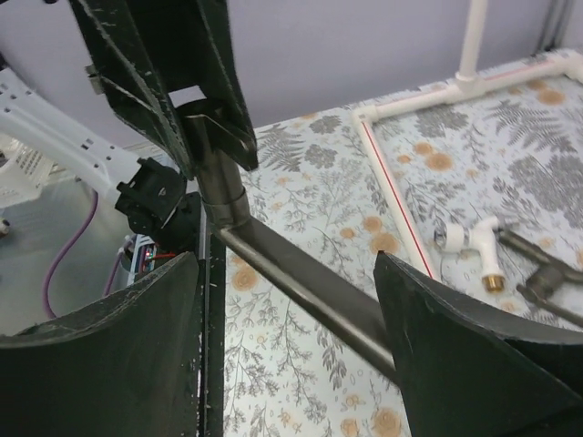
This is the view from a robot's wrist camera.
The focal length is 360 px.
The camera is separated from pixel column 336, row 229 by 53.2 centimetres.
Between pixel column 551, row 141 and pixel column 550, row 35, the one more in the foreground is pixel column 551, row 141.
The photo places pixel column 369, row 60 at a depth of 72.2 centimetres.
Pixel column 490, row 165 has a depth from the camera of 54.2 centimetres.
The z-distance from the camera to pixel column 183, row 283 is 13.1 centimetres.
